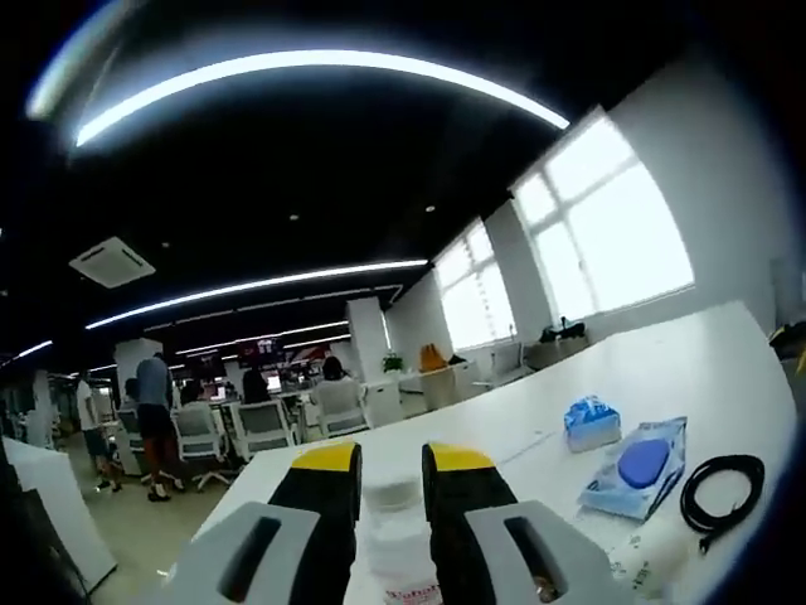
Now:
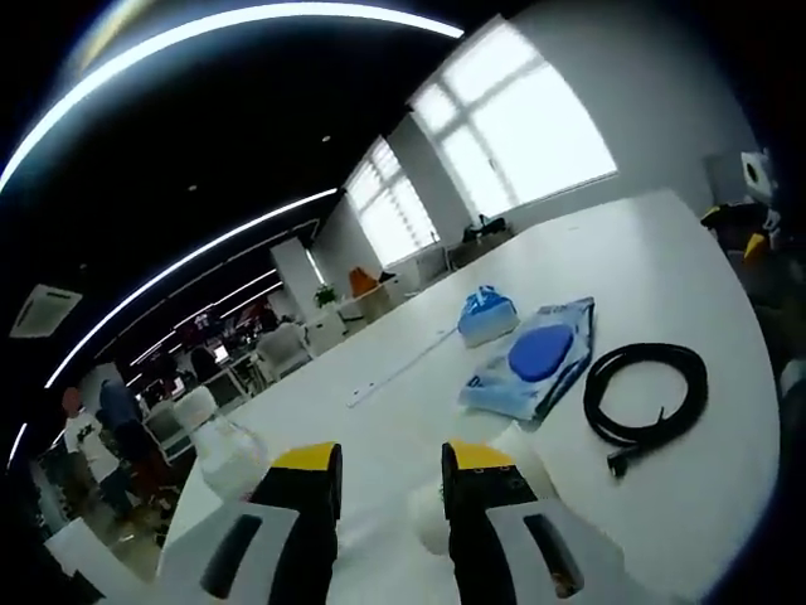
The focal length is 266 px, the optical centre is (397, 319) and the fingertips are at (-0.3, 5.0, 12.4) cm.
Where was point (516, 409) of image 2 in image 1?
[632, 510]
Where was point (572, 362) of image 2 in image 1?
[671, 472]
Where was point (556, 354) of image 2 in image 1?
[658, 465]
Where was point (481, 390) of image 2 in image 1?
[599, 493]
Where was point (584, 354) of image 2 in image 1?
[680, 466]
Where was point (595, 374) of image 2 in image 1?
[690, 481]
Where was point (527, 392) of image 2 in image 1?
[638, 496]
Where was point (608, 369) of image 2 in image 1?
[699, 477]
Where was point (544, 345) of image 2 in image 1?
[649, 457]
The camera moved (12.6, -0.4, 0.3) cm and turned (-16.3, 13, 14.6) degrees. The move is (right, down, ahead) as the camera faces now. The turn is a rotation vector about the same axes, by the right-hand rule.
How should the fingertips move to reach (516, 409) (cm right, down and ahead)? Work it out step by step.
Match in image 1: (632, 510)
Lens distortion: too large to triangulate
Depth ≈ 23.2 cm
Right of the camera ≈ 11.8 cm
Down from the camera ≈ 8.8 cm
Offset = (right, down, depth) − fingertips = (11.8, 8.8, 23.2) − (-0.3, 5.0, 12.4) = (12.1, 3.8, 10.8) cm
Between the fingers? no
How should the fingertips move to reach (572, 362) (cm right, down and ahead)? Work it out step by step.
Match in image 1: (671, 472)
Lens distortion: too large to triangulate
Depth ≈ 25.3 cm
Right of the camera ≈ 20.0 cm
Down from the camera ≈ 4.9 cm
Offset = (right, down, depth) − fingertips = (20.0, 4.9, 25.3) − (-0.3, 5.0, 12.4) = (20.3, -0.1, 12.9) cm
Between the fingers? no
